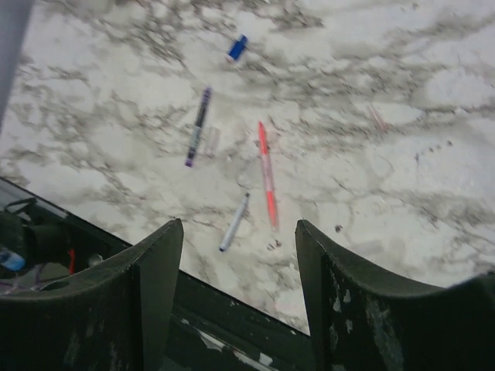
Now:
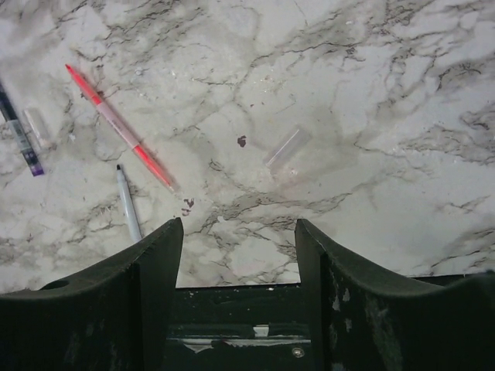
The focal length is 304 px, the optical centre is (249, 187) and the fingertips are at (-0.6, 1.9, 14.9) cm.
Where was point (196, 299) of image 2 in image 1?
[233, 309]
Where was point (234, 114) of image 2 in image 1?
[344, 211]
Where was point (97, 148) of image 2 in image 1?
[240, 175]
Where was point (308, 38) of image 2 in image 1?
[413, 198]
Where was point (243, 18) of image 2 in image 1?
[382, 166]
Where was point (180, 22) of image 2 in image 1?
[345, 145]
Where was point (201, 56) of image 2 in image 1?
[345, 168]
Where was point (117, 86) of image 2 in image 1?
[281, 151]
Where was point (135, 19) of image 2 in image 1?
[319, 126]
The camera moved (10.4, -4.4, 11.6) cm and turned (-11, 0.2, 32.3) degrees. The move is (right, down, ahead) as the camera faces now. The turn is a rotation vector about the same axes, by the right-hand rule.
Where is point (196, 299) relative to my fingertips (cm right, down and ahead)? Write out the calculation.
In image 1: (233, 309)
Lens distortion: small
Corrected for the turn = (233, 309) rotated by (11, -0.2, -32.3) degrees = (281, 239)
Parallax in x = 281 - 196 = 85 px
Pixels from centre = 281 - 249 = 32 px
Depth = (focal length * move right - pixels from centre * move ahead) / parallax = (304 * 10.4 - 32 * 11.6) / 85 = (3161.6 - 371.2) / 85 = 2790.4 / 85 = 32.8 cm
Right of the camera = (x - centre x) * depth / focal length = (196 - 249) * 32.8 / 304 = -5.7 cm
Down from the camera = (y - centre y) * depth / focal length = (299 - 187) * 32.8 / 304 = 12.1 cm
From the fingertips = (right, down, depth) - fingertips = (-5.7, 12.1, 32.8) - (-0.6, 1.9, 14.9) = (-5.1, 10.2, 17.9) cm
Would the fingertips close on that exact spot? no
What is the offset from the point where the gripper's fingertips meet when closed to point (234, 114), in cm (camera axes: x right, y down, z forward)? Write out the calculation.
In image 1: (344, 211)
Lens distortion: small
Corrected for the turn = (344, 211) rotated by (11, -0.2, -32.3) degrees = (327, 100)
Parallax in x = 327 - 234 = 93 px
Pixels from centre = 327 - 249 = 78 px
Depth = (focal length * move right - pixels from centre * move ahead) / parallax = (304 * 10.4 - 78 * 11.6) / 93 = (3161.6 - 904.8) / 93 = 2256.8 / 93 = 24.3 cm
Right of the camera = (x - centre x) * depth / focal length = (234 - 249) * 24.3 / 304 = -1.2 cm
Down from the camera = (y - centre y) * depth / focal length = (114 - 187) * 24.3 / 304 = -5.8 cm
From the fingertips = (right, down, depth) - fingertips = (-1.2, -5.8, 24.3) - (-0.6, 1.9, 14.9) = (-0.6, -7.7, 9.4) cm
Would the fingertips close on that exact spot? no
